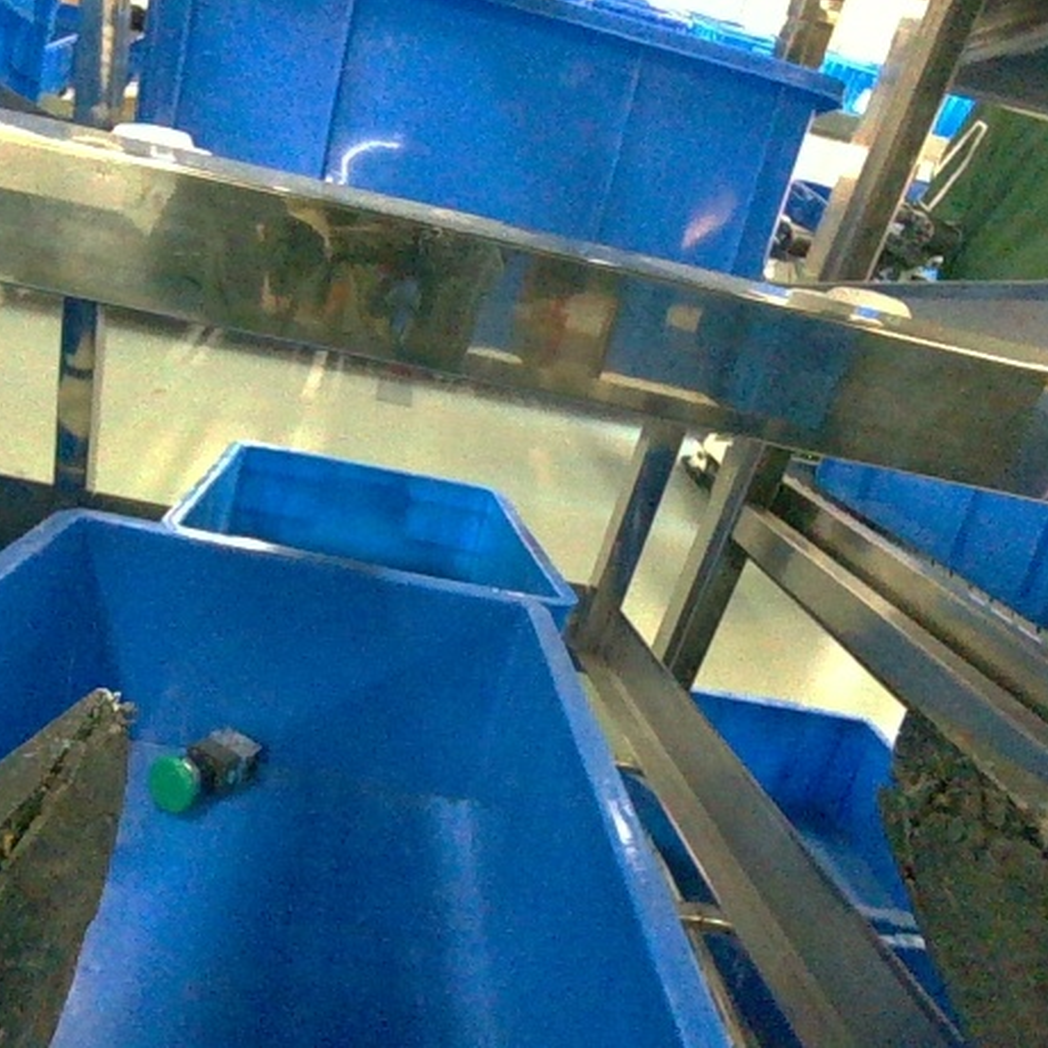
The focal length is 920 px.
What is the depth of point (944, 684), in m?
0.676
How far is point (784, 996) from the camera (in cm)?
61.0
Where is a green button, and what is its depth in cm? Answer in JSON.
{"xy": [174, 784], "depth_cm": 60.6}
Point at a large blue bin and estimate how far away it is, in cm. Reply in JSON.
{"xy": [408, 78], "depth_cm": 58.5}
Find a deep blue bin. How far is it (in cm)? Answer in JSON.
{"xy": [434, 875], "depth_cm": 61.7}
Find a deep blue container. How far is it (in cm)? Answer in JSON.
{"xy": [434, 529], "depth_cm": 112.5}
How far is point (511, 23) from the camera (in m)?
0.579
